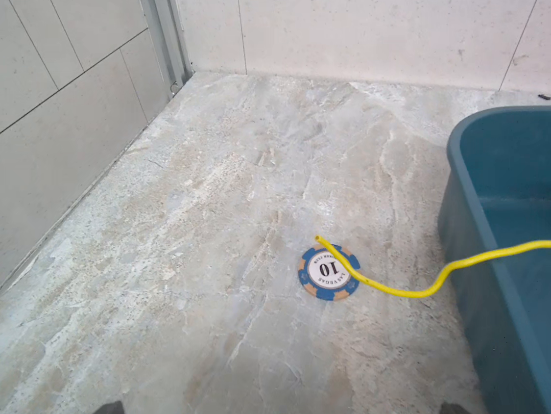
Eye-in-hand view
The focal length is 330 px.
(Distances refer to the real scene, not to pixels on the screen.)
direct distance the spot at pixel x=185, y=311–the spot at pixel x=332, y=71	340 mm
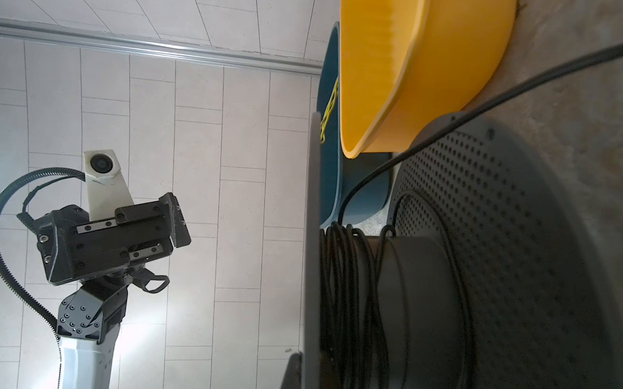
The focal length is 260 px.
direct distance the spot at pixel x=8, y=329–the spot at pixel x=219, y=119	788 mm
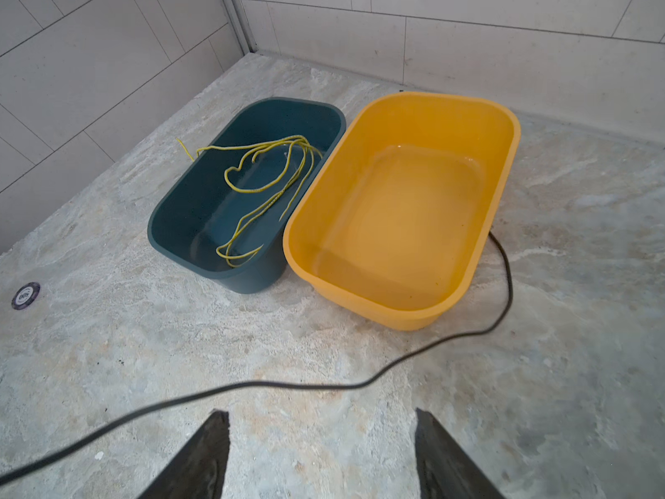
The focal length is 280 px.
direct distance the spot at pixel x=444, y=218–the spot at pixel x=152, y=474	367 mm
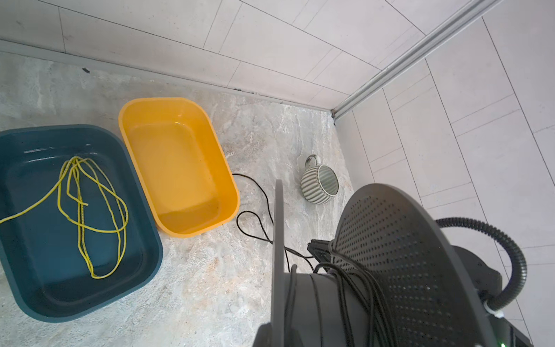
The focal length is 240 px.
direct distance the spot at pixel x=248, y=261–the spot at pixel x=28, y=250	350 mm
